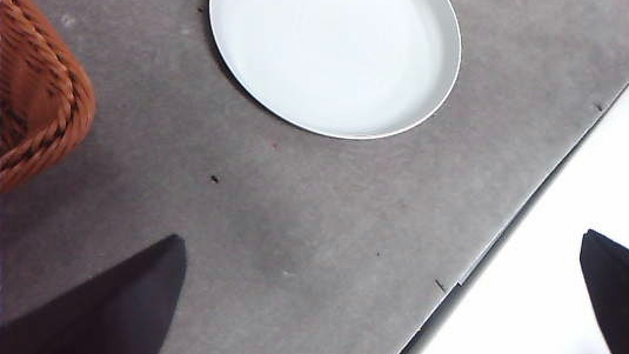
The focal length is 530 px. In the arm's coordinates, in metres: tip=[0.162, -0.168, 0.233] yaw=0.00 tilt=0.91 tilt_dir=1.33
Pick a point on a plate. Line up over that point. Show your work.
Plate: at (335, 25)
Where the gripper would land: (280, 352)
Offset right in the picture ≈ 0.018 m
Offset up in the picture ≈ 0.223 m
Picture right, in the arm's axes = (cos(yaw), sin(yaw)) = (cos(0.00), sin(0.00)) = (1.000, 0.000)
Picture up, in the arm's axes = (-sin(yaw), cos(yaw)) = (0.000, 1.000)
Move = offset right × picture right + offset up × picture up = 0.018 × (1.000, 0.000) + 0.223 × (0.000, 1.000) = (0.018, 0.223) m
Goal = tip + move = (0.162, -0.168) + (0.018, 0.223) = (0.180, 0.055) m
Distance to move = √(0.018² + 0.223²) = 0.224 m
Lined up before the move (within 0.02 m)? 0.224 ≥ 0.02, so no
